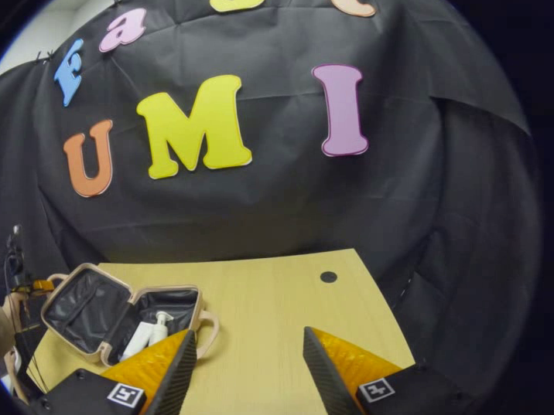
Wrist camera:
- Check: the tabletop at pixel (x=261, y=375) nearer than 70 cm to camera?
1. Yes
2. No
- 1
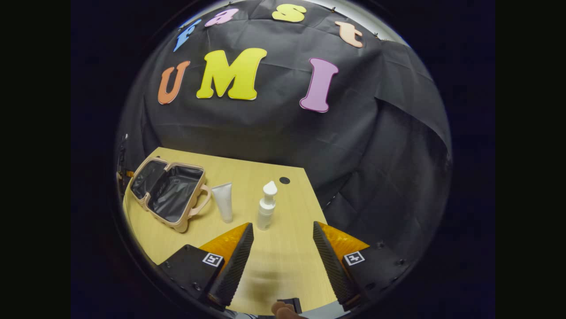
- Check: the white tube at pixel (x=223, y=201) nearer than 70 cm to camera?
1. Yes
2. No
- 1
